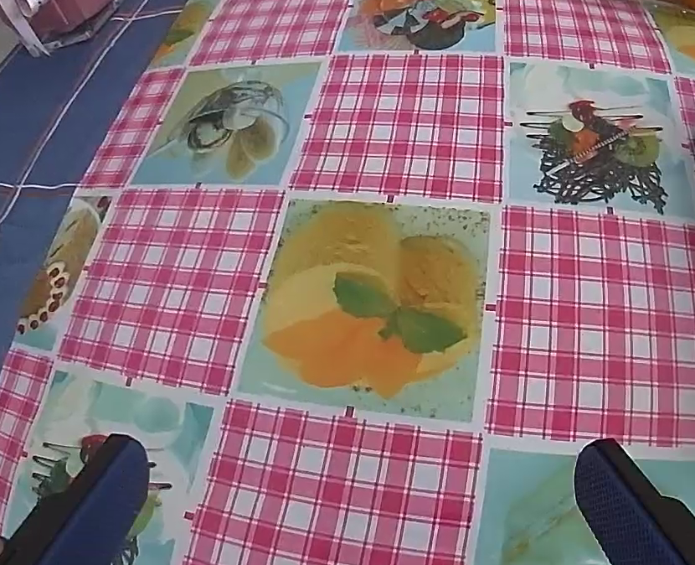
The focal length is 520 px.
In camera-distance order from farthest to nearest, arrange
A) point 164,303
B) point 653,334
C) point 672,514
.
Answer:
1. point 164,303
2. point 653,334
3. point 672,514

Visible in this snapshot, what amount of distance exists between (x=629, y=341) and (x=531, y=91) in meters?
0.18

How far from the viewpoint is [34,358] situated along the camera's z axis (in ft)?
0.92

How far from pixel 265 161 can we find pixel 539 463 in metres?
0.24

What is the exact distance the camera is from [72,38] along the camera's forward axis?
0.46 m

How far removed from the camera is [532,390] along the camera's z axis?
8.79 inches

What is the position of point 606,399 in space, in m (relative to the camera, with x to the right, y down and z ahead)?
(0.121, 0.054, 0.214)

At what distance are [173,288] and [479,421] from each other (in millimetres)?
182

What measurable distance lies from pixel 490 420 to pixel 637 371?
0.08 metres

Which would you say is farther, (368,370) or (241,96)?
(241,96)

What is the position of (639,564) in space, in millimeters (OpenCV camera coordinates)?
(51, 50, 70)

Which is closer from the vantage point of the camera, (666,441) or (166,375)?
(666,441)

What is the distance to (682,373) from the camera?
210 millimetres

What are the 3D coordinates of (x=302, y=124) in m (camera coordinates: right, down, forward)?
(-0.030, -0.104, 0.328)

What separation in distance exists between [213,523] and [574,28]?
39.7 centimetres

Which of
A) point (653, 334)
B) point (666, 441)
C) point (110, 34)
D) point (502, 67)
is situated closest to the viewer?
point (666, 441)

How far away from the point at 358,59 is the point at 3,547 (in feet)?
1.17

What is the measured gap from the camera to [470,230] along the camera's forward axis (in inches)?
10.57

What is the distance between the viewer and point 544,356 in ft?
0.75

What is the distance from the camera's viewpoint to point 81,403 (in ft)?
0.85

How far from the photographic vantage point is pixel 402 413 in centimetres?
22.9

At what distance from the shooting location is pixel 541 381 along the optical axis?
0.22 metres

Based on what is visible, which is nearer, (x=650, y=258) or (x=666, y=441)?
(x=666, y=441)
